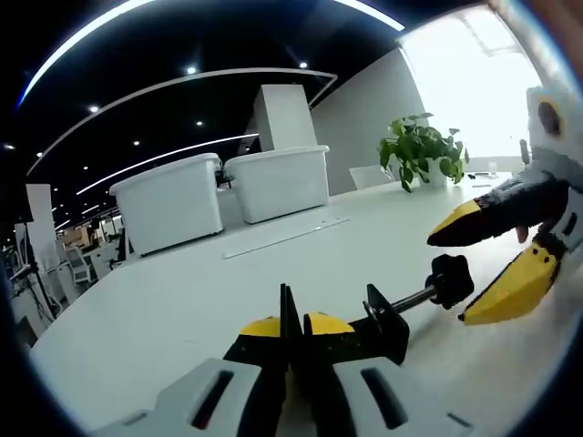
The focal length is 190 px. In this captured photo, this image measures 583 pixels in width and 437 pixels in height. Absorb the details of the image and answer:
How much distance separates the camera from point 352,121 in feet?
9.764

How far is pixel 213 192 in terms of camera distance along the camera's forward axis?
61.0 centimetres

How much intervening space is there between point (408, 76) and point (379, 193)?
87.95 inches

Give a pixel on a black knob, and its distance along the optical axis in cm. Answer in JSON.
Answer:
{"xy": [451, 280], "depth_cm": 8.2}

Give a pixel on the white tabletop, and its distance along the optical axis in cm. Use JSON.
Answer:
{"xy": [164, 300], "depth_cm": 20.3}

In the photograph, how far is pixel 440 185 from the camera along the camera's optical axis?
603 mm

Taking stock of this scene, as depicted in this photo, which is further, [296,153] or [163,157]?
[163,157]

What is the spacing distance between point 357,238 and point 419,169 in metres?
0.581

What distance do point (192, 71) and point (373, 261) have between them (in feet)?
9.388

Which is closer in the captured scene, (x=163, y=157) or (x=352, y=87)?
(x=352, y=87)

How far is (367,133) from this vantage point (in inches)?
108.27

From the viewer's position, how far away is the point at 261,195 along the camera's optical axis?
26.40 inches

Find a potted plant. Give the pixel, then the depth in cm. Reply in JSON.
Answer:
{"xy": [419, 150], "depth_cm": 58.0}

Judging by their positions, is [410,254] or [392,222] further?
[392,222]

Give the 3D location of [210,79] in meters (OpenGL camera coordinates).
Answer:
(-1.424, 2.309, -2.278)

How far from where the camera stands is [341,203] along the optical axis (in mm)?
735

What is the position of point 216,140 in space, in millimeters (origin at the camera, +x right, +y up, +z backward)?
(-2164, 2123, -4474)

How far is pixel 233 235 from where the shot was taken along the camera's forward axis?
0.561 metres

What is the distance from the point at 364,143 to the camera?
2.881 metres

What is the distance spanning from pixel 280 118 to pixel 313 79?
1.268 meters
